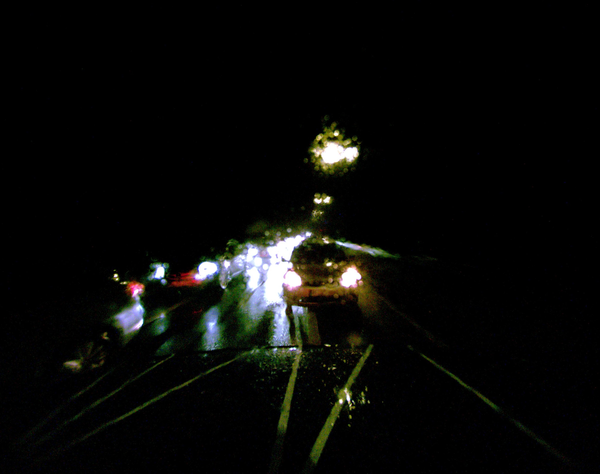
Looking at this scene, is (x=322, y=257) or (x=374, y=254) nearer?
(x=322, y=257)

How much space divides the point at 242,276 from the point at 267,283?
171 centimetres

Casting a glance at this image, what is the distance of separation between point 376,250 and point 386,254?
0.88 metres

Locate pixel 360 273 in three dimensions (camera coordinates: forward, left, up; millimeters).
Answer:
(8835, -2511, -1442)

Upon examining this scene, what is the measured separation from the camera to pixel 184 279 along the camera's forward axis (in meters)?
5.67

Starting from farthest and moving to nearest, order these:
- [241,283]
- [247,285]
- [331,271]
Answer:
1. [241,283]
2. [247,285]
3. [331,271]

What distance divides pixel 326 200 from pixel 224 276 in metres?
47.1

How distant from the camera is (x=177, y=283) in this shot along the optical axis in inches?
222

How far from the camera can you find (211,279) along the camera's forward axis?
19.5 ft

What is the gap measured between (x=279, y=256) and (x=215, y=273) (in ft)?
26.3

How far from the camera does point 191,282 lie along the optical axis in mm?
5706

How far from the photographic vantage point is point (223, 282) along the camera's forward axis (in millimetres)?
6450

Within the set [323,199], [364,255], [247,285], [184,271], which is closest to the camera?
[184,271]

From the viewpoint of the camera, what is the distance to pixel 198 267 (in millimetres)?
5842

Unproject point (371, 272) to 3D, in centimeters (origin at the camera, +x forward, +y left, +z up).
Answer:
(870, -292, -137)

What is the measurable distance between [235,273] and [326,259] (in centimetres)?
350

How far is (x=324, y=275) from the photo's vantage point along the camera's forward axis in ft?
14.4

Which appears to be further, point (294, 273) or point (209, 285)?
point (209, 285)

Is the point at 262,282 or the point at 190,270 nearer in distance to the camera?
the point at 190,270

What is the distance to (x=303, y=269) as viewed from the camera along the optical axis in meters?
4.68

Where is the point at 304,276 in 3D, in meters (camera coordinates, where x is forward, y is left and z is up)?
(4.44, -0.08, -0.79)

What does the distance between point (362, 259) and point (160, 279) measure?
998 centimetres

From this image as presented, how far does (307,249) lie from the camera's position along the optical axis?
5.67 meters
